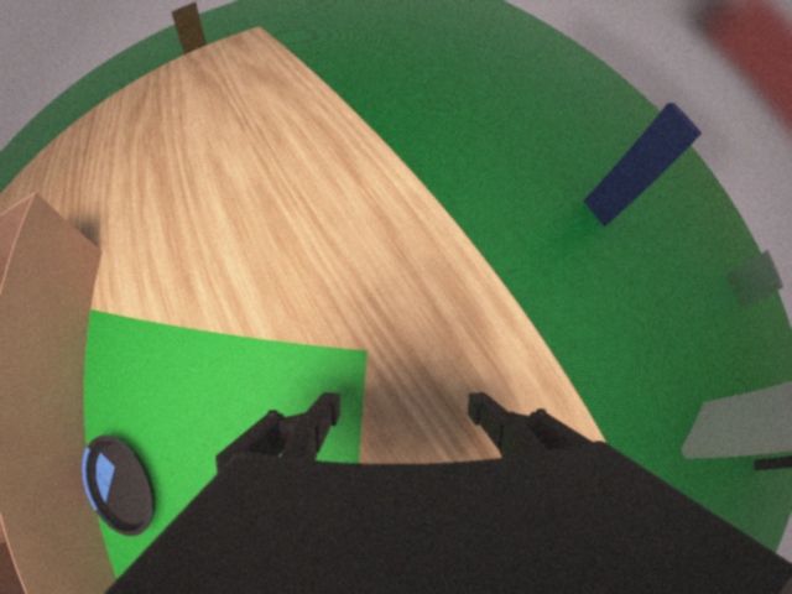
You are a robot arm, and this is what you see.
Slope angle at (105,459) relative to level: 1 deg
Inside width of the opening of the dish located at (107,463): 2.9 inches
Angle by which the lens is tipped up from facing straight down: 22 deg
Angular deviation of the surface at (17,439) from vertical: 0 deg
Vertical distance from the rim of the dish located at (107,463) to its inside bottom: 0.4 inches
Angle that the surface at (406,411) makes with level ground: 0 deg
